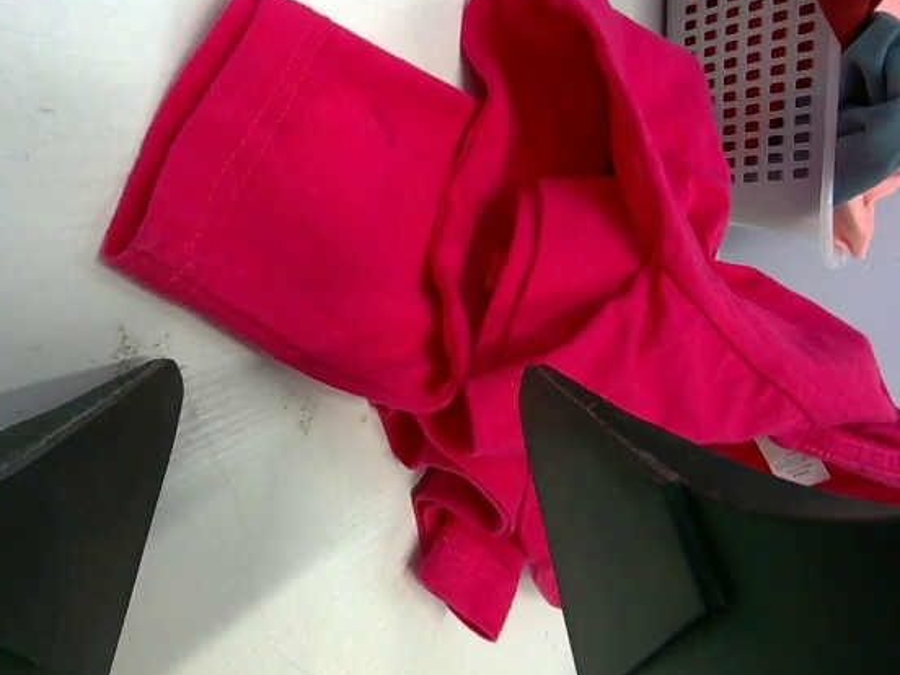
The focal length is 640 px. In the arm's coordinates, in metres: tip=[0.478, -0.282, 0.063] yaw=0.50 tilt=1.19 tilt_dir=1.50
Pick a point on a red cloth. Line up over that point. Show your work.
Red cloth: pixel (416, 238)
Going straight down, the gripper lands at: (253, 366)
Gap right in the picture: about 0.067 m
Gap up in the picture: about 0.039 m
Picture right, in the arm's axes = (cos(yaw), sin(yaw)) = (cos(0.50), sin(0.50)) = (0.878, 0.479)
Picture up, in the arm's axes = (-sin(yaw), cos(yaw)) = (-0.479, 0.878)
Move = gap right * picture right + gap up * picture up = 0.067 * (0.878, 0.479) + 0.039 * (-0.479, 0.878) = (0.040, 0.066) m
New position = tip + move = (0.478, -0.282) + (0.040, 0.066) = (0.518, -0.216) m
Distance to move = sqrt(0.040^2 + 0.066^2) = 0.077 m
Lined up already (within 0.02 m)? 0.077 >= 0.02, so no
